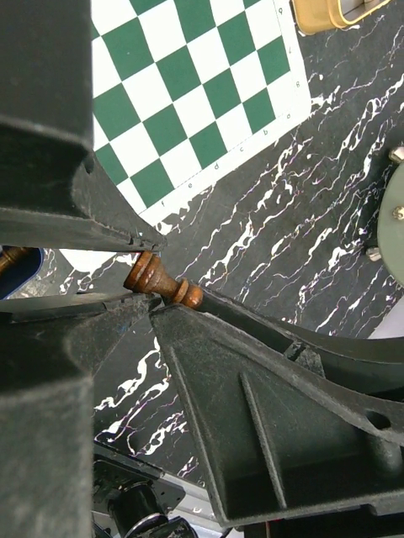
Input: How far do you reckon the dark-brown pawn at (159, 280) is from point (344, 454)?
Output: 9.0 centimeters
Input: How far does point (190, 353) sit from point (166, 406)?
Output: 40.0 centimeters
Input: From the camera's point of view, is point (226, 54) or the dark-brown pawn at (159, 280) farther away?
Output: point (226, 54)
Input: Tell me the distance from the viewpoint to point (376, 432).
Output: 11.5 centimeters
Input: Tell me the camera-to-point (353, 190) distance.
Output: 53.5 centimeters
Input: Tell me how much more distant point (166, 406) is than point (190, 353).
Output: 36.5 centimeters
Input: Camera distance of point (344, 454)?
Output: 12.8 centimeters
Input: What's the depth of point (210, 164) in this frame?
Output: 39.6 centimeters
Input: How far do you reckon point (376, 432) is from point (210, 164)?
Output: 32.9 centimeters
